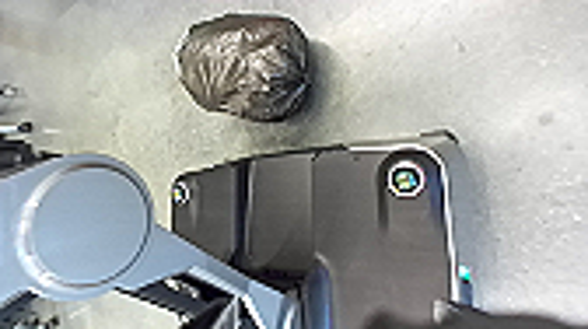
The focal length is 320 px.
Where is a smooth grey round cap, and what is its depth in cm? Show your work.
Position in the image: (85, 218)
Edges: (85, 169), (85, 285)
Size in the image = 285 − 169 = 116 px
Physical size ≈ 10.3 cm
Depth = focal length × physical size / size in the image = 320 × 10.3 / 116 = 28.4 cm
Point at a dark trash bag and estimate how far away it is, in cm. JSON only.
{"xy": [243, 54], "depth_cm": 72.4}
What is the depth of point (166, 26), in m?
1.180
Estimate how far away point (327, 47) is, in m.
0.840
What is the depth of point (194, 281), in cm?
40.6
